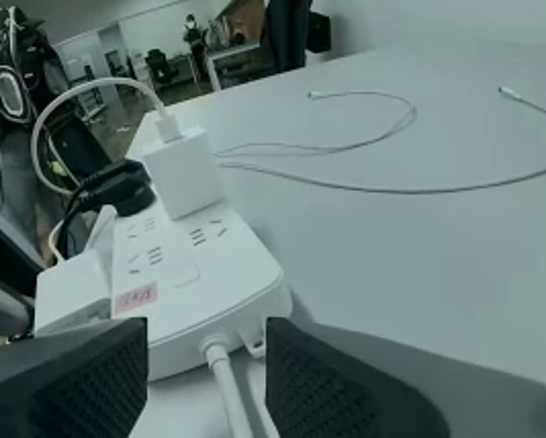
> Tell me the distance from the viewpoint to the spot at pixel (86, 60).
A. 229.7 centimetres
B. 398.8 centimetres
B. 398.8 centimetres
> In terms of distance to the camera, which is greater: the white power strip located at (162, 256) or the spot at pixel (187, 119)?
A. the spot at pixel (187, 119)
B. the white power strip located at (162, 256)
A. the spot at pixel (187, 119)
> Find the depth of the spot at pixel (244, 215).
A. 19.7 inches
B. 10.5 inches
B. 10.5 inches
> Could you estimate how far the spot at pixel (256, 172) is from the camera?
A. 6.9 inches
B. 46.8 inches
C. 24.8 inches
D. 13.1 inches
D. 13.1 inches
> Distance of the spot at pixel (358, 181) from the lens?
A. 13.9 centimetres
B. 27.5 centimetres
B. 27.5 centimetres
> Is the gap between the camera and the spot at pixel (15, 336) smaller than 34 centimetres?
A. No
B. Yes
B. Yes
